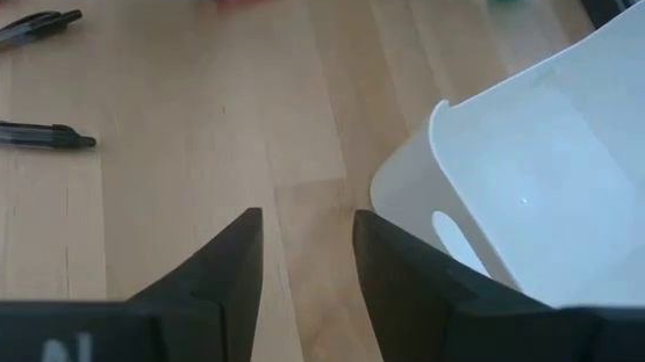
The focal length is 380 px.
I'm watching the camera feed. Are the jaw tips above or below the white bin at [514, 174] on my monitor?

below

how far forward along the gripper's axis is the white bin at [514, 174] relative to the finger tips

5 inches

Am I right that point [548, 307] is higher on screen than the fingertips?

no

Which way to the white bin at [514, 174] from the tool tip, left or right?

right

